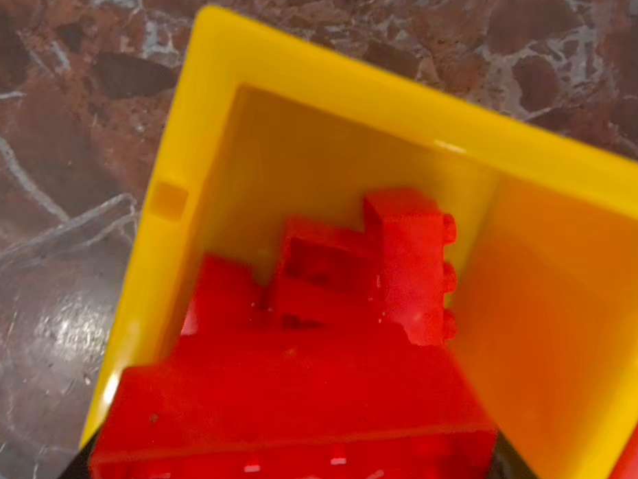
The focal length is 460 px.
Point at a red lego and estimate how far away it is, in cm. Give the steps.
Pixel: (285, 405)
Opposite edges: (110, 409), (463, 376)
Span in pixels = sqrt((463 - 110)**2 + (409 - 376)**2) = 355 px
Real span ~ 6.1 cm
Depth = focal length * real span / span in pixels = 460 * 6.1 / 355 = 7.9 cm
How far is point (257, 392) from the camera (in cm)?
8.0
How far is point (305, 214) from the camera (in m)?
0.172
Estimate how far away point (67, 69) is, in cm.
15.7
